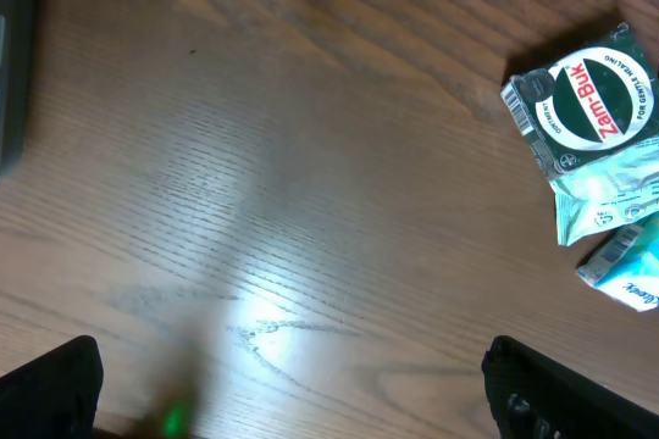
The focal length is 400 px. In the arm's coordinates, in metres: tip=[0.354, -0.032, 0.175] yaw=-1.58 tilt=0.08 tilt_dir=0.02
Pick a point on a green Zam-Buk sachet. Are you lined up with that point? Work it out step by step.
Green Zam-Buk sachet: pixel (591, 110)
Going straight down, the gripper lands at: (287, 171)
Gap right in the image ≈ 0.165 m
Gap up in the image ≈ 0.046 m
Image right, in the arm's axes = (cos(yaw), sin(yaw)) = (cos(-1.58), sin(-1.58)) = (-0.009, -1.000)
Image up, in the arm's axes = (-sin(yaw), cos(yaw)) = (1.000, -0.009)
Move = gap right × image right + gap up × image up = 0.165 × (-0.009, -1.000) + 0.046 × (1.000, -0.009) = (0.045, -0.165) m
New position = tip + move = (0.354, -0.032) + (0.045, -0.165) = (0.399, -0.197) m
Length of the move = √(0.045² + (-0.165)²) = 0.171 m
Lined up (within 0.02 m)? 0.171 ≥ 0.02, so no
